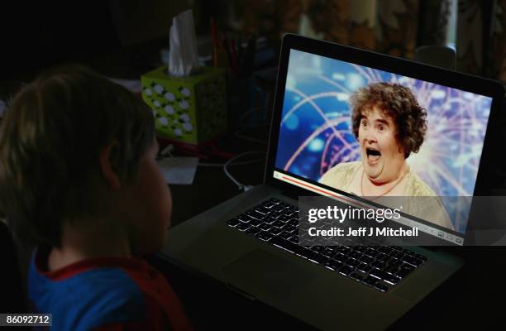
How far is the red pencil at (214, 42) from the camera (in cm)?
161.8
